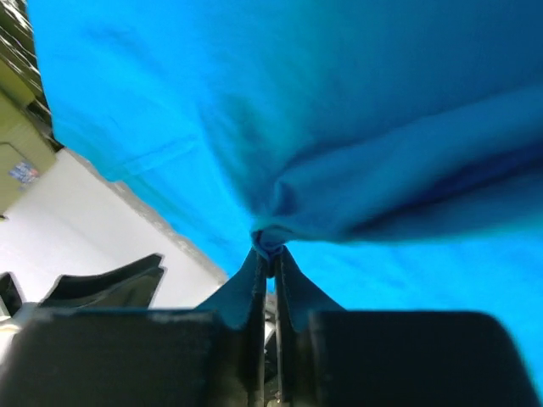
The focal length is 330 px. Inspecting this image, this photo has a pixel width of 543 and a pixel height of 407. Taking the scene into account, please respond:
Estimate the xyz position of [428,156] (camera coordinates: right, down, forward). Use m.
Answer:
(0.045, -0.015, 0.097)

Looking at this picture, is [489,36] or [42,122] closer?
[489,36]

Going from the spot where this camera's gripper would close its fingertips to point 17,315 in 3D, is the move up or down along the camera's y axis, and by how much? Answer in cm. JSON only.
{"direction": "down", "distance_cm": 9.1}

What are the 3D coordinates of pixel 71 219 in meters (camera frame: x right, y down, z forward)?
(-0.430, 0.025, 0.697)

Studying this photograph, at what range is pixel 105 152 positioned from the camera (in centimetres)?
38.8

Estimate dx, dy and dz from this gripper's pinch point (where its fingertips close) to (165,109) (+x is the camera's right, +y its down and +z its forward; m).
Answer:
(-0.061, -0.075, 0.039)

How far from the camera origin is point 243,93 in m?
0.133

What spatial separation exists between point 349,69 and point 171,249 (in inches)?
29.85

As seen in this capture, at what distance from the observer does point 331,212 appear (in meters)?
0.134

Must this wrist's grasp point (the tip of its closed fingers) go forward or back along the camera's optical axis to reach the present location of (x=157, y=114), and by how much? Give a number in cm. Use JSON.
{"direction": "forward", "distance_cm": 5.0}

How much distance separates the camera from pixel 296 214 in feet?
0.473

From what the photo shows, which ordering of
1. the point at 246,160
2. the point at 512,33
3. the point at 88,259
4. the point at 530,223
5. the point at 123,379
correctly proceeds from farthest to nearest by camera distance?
the point at 88,259
the point at 246,160
the point at 530,223
the point at 512,33
the point at 123,379

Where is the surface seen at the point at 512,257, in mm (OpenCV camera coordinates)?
(82, 17, 113)

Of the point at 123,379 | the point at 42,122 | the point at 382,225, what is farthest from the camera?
the point at 42,122

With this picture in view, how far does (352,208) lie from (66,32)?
186 mm

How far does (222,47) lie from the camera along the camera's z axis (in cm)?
11.8

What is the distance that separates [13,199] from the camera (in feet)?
1.862

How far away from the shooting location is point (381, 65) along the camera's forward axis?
85 millimetres

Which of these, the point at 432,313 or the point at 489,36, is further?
the point at 489,36

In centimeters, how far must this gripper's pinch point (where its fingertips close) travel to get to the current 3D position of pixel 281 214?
1.7

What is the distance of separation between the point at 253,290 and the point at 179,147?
15.8 cm

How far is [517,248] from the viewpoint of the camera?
0.355 ft

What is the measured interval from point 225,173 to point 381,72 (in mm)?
118

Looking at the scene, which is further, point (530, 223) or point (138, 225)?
point (138, 225)

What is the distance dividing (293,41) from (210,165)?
128 millimetres

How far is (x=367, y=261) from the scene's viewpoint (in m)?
0.188

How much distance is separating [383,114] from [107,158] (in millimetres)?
403
